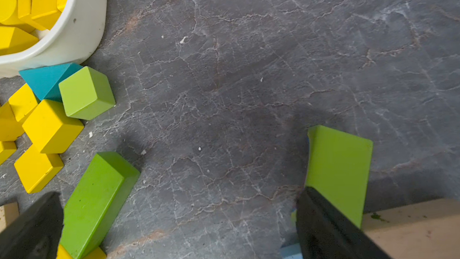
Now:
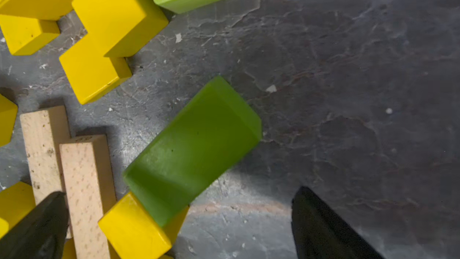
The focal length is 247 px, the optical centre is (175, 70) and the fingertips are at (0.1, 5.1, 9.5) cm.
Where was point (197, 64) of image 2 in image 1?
[102, 147]
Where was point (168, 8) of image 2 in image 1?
[79, 117]
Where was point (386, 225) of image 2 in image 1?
[217, 221]
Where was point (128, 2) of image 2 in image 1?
[53, 118]
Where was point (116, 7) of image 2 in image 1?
[47, 122]
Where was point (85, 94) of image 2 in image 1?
[31, 184]
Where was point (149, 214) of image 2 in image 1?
[68, 253]
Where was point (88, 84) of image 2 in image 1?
[32, 176]
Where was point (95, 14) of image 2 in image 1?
[36, 130]
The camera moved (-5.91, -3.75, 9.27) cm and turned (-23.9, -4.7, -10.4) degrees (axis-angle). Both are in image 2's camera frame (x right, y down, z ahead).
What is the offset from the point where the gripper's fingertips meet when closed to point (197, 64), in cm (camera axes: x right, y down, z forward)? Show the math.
Match in image 1: (102, 147)
Lens distortion: small
Corrected for the turn = (102, 147) rotated by (23.9, 4.7, 10.4) degrees = (123, 30)
Disparity in x = 123 - 197 = -74 px
Pixels from centre = 123 - 175 = -52 px
Depth = (focal length × move right - pixels from centre × move ahead) / disparity = (247 × (-5.91) - (-52) × 9.27) / (-74) = (-1459.77 - (-482.04)) / (-74) = -977.73 / (-74) = 13.2 cm
Right of the camera = (x - centre x) × depth / focal length = (197 - 175) × 13.2 / 247 = 1.2 cm
Down from the camera = (y - centre y) × depth / focal length = (64 - 70) × 13.2 / 247 = -0.3 cm
From the fingertips = (right, down, depth) - fingertips = (1.2, -0.3, 13.2) - (0.1, 5.1, 9.5) = (1.1, -5.4, 3.7) cm
Would the fingertips close on that exact spot? no
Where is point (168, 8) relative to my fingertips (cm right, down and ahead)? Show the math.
Match in image 1: (79, 117)
Lens distortion: small
Corrected for the turn = (79, 117) rotated by (23.9, 4.7, 10.4) degrees = (103, -3)
Disparity in x = 103 - 168 = -65 px
Pixels from centre = 103 - 175 = -72 px
Depth = (focal length × move right - pixels from centre × move ahead) / disparity = (247 × (-5.91) - (-72) × 9.27) / (-65) = (-1459.77 - (-667.44)) / (-65) = -792.33 / (-65) = 12.2 cm
Right of the camera ≈ -0.4 cm
Down from the camera ≈ -2.9 cm
From the fingertips = (right, down, depth) - fingertips = (-0.4, -2.9, 12.2) - (0.1, 5.1, 9.5) = (-0.5, -8.0, 2.7) cm
Would the fingertips close on that exact spot? no
